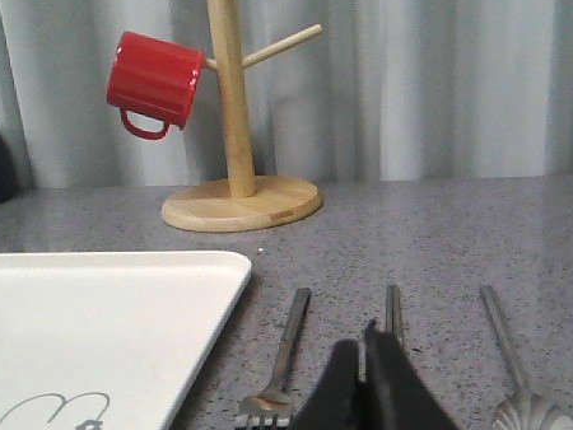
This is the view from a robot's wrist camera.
Query: If this photo is mirrored horizontally, which side of the thin shiny metal handle at x=490, y=299 will the fork at x=264, y=411 be on, left or right?
Result: right
Query: If the thin shiny metal handle at x=490, y=299 were moved halfway toward the fork at x=264, y=411, would it then be left of the fork at x=264, y=411 in the camera's view?
Result: no
Query: Scanning upward from the bottom edge of the image, which of the thin shiny metal handle at x=490, y=299 or the fork at x=264, y=411 do you hit last?
Result: the thin shiny metal handle
Query: Suppose a person claims the fork at x=264, y=411 is closer to the lens than the thin shiny metal handle at x=490, y=299. Is that person right or wrong?
Result: right
